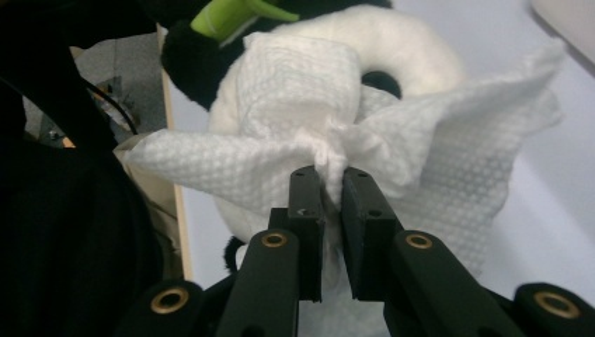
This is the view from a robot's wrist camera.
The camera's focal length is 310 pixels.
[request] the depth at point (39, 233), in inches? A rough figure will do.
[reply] 10 inches
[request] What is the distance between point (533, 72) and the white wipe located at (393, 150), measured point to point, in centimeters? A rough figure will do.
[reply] 6 centimeters
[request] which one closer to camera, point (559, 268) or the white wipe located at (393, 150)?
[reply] The white wipe located at (393, 150)
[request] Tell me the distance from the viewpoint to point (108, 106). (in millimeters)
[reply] 1116 millimeters
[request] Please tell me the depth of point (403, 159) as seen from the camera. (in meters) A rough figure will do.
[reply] 0.11 meters
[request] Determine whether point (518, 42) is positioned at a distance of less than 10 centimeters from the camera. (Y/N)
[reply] N
